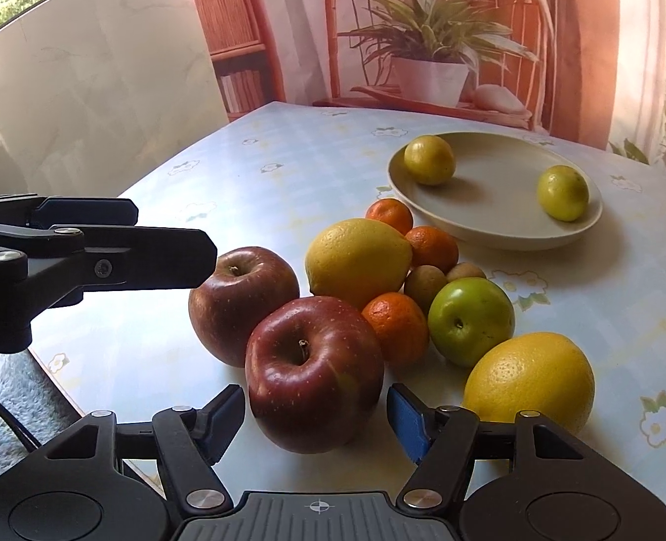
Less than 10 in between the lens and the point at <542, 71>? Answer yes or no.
no
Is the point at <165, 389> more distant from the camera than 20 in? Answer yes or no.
no
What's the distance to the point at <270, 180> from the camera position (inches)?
Its depth is about 15.3 in.
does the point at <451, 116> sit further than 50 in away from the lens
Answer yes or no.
no
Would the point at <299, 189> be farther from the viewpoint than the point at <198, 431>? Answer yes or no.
yes
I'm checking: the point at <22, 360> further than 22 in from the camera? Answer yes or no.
no
